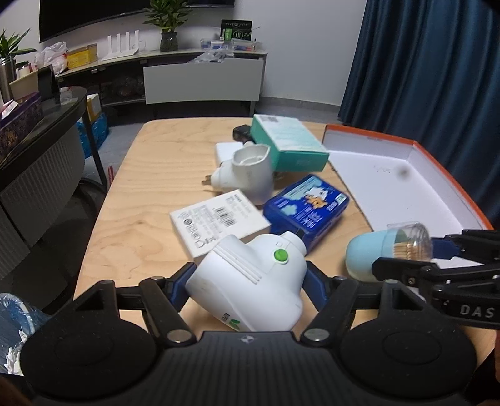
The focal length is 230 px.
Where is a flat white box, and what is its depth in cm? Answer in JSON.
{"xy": [218, 218], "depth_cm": 18.2}
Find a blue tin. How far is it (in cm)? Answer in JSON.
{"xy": [308, 207], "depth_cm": 19.3}
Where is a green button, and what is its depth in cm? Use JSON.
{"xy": [281, 255], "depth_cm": 12.4}
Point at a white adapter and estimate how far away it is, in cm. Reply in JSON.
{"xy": [223, 151], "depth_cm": 25.7}
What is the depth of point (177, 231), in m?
0.178
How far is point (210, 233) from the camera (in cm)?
17.1
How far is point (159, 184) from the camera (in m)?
0.239
